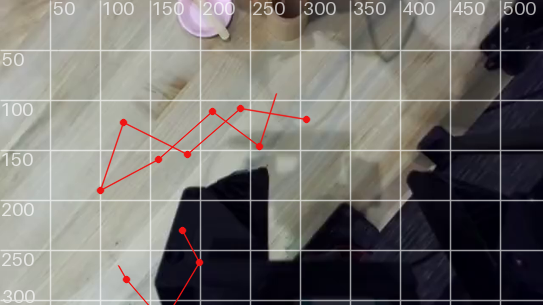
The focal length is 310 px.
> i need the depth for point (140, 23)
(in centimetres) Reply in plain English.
Point (140, 23) has a depth from the camera of 46 centimeters.
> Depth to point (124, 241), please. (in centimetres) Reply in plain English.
The range from the camera to point (124, 241) is 46 centimeters.
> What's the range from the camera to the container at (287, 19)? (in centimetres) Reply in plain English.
The distance from the camera to the container at (287, 19) is 39 centimeters.
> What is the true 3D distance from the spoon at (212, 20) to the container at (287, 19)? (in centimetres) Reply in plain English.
The segment joining the spoon at (212, 20) and the container at (287, 19) has a length of 12 centimeters.
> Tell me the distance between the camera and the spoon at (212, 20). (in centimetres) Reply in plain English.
The distance between the camera and the spoon at (212, 20) comes out to 45 centimeters.
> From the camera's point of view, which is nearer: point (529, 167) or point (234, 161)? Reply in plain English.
When point (529, 167) and point (234, 161) are compared by distance to the camera, the closer is point (234, 161).
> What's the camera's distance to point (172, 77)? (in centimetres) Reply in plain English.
From where the picture was taken, point (172, 77) is about 46 centimeters away.
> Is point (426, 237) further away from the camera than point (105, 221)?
yes
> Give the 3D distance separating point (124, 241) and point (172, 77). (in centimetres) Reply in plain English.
Measured point to point, point (124, 241) and point (172, 77) are 25 centimeters apart.
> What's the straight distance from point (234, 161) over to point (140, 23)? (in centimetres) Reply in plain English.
Point (234, 161) and point (140, 23) are 25 centimeters apart.
